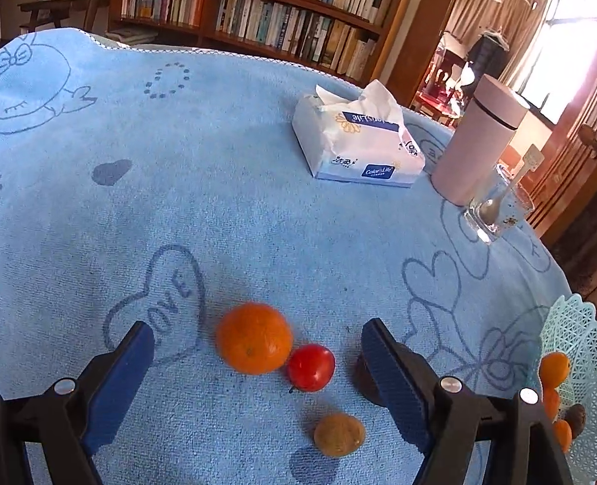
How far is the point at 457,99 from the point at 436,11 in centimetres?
225.7

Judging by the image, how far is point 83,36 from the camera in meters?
0.252

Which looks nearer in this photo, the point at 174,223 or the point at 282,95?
the point at 174,223

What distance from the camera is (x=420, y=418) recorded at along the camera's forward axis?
66mm

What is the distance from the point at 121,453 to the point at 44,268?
12.2 centimetres

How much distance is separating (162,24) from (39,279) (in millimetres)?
1633

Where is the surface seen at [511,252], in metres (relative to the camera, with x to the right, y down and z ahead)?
(0.283, 0.013, 0.328)

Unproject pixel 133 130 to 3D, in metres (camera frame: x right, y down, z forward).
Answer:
(-0.150, -0.105, 0.239)

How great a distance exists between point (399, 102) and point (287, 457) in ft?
4.530

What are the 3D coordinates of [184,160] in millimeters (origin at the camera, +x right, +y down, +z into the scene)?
(-94, -70, 235)

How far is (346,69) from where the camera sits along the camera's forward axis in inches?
42.07

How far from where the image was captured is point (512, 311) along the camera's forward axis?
0.264m

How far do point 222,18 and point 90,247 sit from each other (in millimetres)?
1436

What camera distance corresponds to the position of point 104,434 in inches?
2.21

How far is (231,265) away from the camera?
193 millimetres

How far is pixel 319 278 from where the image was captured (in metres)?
0.210

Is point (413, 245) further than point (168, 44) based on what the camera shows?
No

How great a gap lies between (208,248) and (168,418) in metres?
0.110

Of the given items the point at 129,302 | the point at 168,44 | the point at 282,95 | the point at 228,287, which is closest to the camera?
the point at 129,302

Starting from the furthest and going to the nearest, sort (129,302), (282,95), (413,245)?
(282,95) > (413,245) > (129,302)

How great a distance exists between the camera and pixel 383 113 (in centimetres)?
29.6

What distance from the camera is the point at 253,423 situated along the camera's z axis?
14.1cm

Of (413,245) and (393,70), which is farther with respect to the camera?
(393,70)
